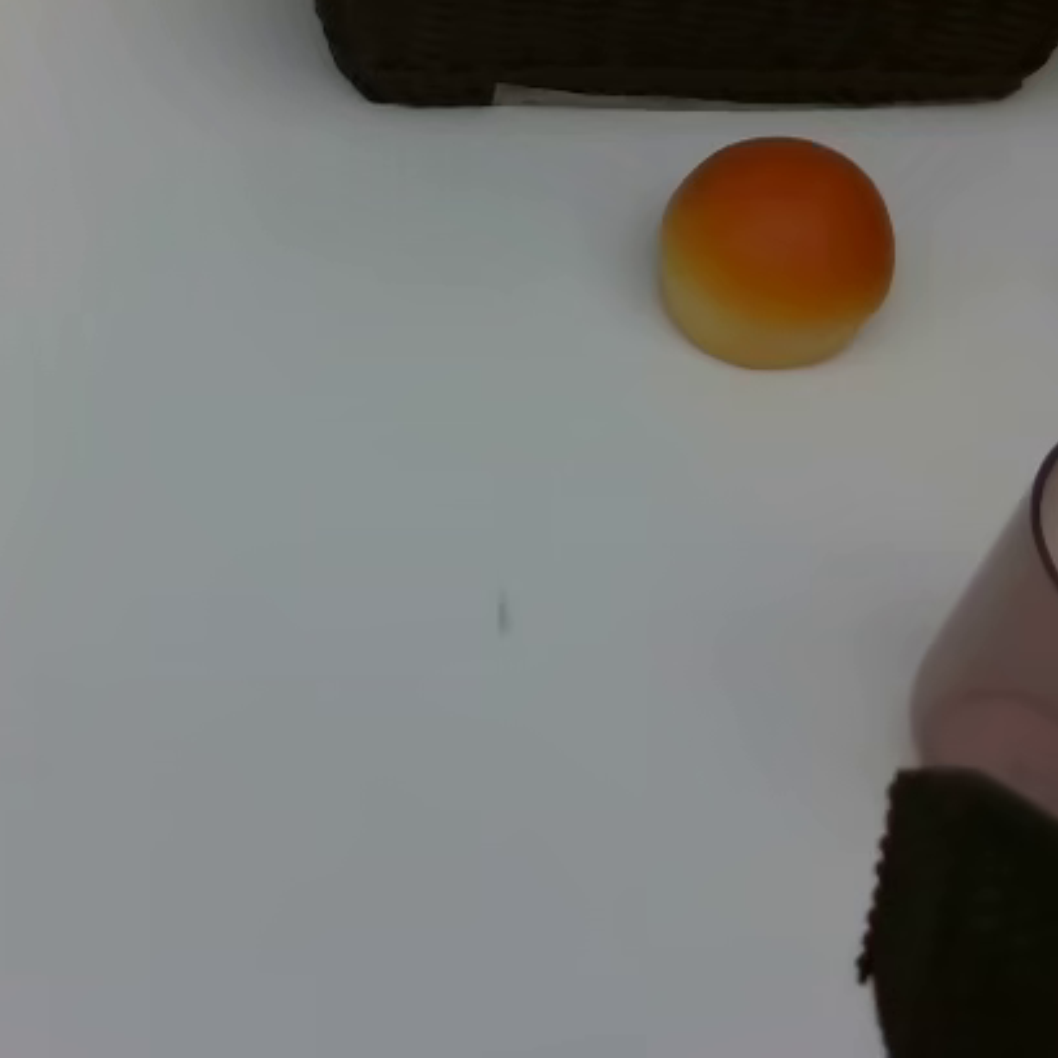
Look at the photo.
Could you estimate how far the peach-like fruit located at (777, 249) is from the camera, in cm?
44.0 centimeters.
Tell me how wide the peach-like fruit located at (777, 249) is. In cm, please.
6.5 centimeters.
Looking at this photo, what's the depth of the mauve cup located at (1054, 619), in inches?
12.1 inches.
